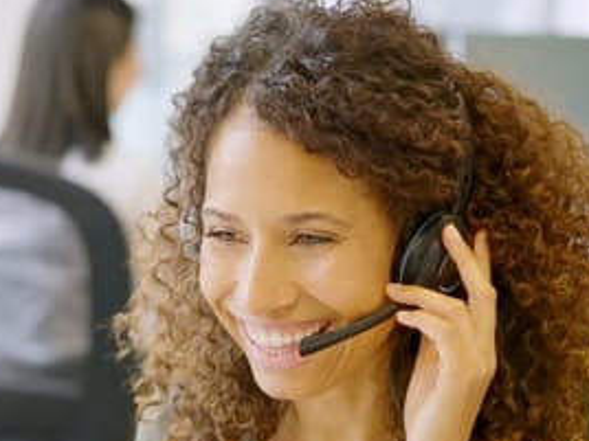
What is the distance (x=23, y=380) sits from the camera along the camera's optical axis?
8.82ft

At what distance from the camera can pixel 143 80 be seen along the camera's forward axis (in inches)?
171

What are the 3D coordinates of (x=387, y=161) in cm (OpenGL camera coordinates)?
(7, 4, -131)

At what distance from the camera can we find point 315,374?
4.41ft

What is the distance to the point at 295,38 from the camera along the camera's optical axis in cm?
135

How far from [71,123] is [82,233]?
0.48 meters

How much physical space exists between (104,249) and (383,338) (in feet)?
3.93

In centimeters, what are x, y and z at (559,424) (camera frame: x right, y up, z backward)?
(19, -15, -133)

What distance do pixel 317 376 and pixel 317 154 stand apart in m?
0.17

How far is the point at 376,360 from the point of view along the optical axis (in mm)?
1403

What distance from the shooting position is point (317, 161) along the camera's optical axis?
4.30 ft

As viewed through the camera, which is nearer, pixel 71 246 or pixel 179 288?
pixel 179 288

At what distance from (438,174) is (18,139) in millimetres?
1753

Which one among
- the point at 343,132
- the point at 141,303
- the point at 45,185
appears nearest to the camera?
the point at 343,132

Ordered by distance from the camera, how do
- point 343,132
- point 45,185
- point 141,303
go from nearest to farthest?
point 343,132
point 141,303
point 45,185

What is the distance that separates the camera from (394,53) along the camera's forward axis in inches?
52.8

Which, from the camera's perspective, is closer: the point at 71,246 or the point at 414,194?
the point at 414,194

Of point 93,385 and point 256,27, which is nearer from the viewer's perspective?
point 256,27

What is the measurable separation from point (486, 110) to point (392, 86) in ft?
0.31

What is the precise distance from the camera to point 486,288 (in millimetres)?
1335

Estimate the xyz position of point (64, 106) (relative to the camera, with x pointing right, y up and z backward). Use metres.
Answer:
(-0.37, 0.19, -2.98)

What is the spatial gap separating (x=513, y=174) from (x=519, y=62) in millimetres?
1568

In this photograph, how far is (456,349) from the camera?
4.30 feet
